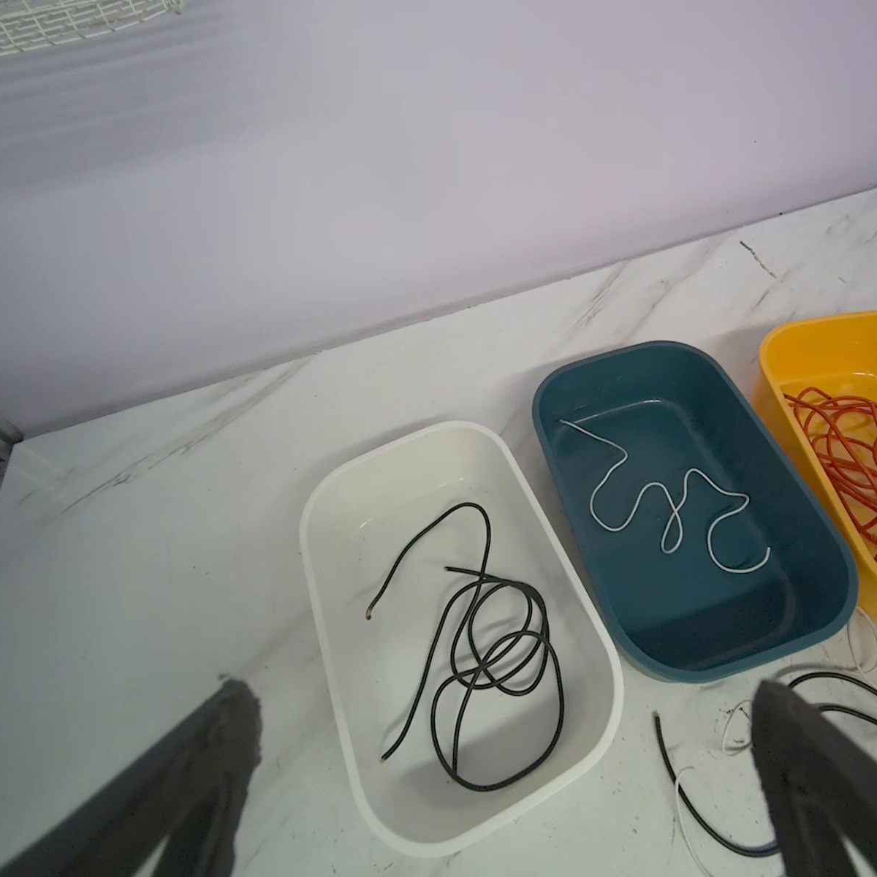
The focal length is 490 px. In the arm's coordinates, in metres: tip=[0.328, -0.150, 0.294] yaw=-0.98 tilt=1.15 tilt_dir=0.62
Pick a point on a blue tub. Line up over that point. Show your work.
Blue tub: at (700, 623)
Where the gripper would land: (536, 808)
Offset right in the image ≈ 0.122 m
Offset up in the image ≈ 0.103 m
Image right, in the arm's axes = (cos(yaw), sin(yaw)) = (cos(-0.98), sin(-0.98)) = (0.557, -0.830)
Image up, in the arm's axes = (-sin(yaw), cos(yaw)) = (0.830, 0.557)
Move = offset right · image right + offset up · image up = 0.122 · (0.557, -0.830) + 0.103 · (0.830, 0.557) = (0.153, -0.044) m
Target = tip + move = (0.328, -0.150) + (0.153, -0.044) = (0.481, -0.194) m
Distance to move = √(0.153² + (-0.044)²) = 0.159 m
Lined up already (within 0.02 m)? 0.159 ≥ 0.02, so no
